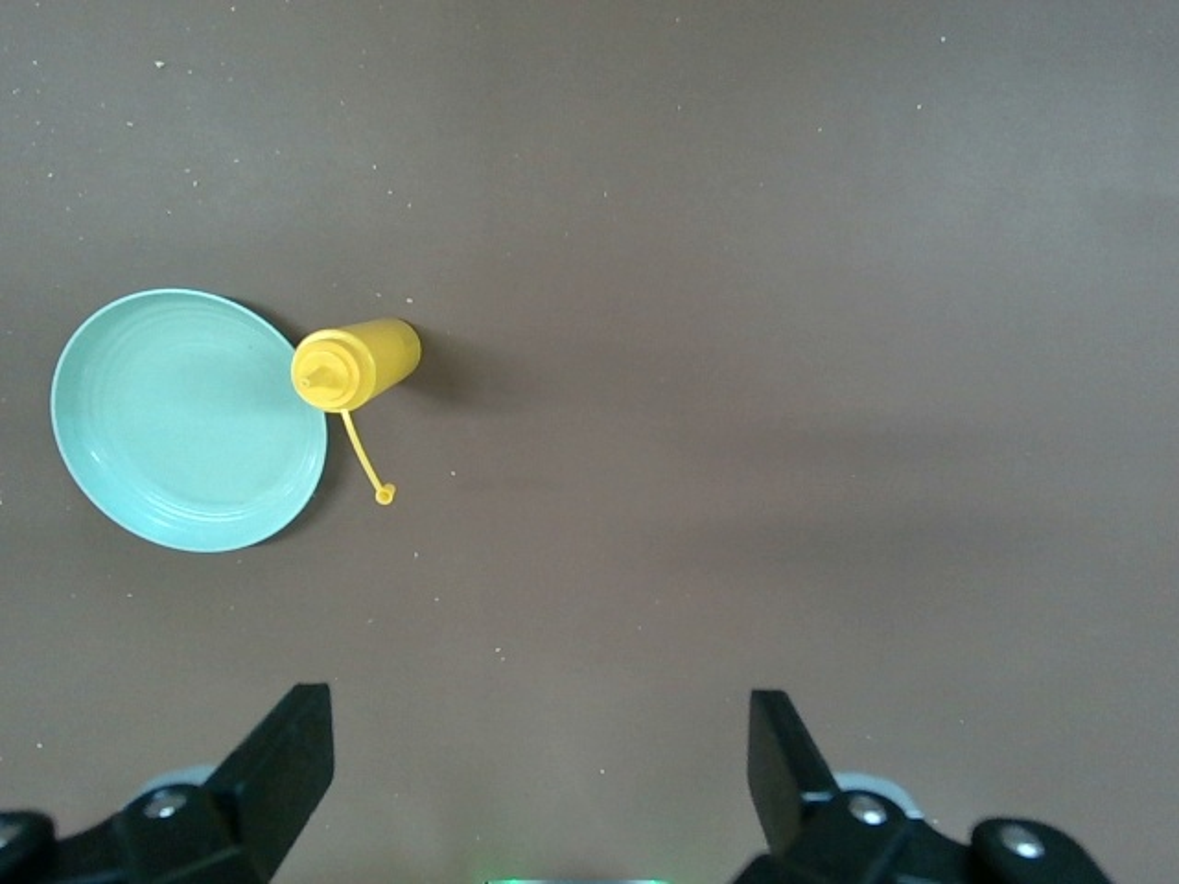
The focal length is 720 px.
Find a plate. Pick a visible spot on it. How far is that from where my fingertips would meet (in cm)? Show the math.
Where the fingertips would meet: pixel (547, 704), depth ≈ 16.4 cm
Plate: pixel (186, 433), depth ≈ 54.2 cm
Forward = object depth − fingertip depth = 54.2 − 16.4 = 37.8 cm
Right of the fingertips ≈ -30.1 cm
Down from the fingertips ≈ -6.9 cm
Total distance = √(forward² + right² + down²) = √(37.8² + (-30.1)² + (-6.9)²) = 48.8 cm
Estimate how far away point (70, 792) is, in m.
0.622
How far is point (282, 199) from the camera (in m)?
0.508
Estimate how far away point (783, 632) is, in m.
0.606
